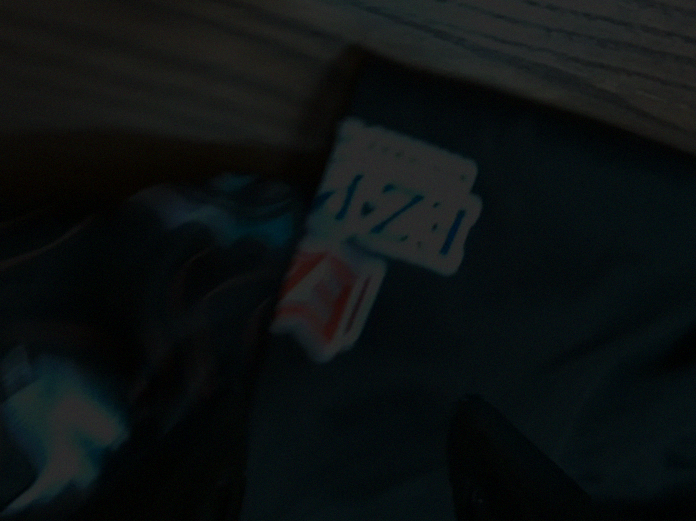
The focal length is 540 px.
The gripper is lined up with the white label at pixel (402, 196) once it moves 0.5 inches to the right and 0.9 inches up.
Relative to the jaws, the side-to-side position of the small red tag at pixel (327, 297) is 0.2 inches to the left.
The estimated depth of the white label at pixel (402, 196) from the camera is 4.9 inches.
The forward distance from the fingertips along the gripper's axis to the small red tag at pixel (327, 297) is 1.6 inches.
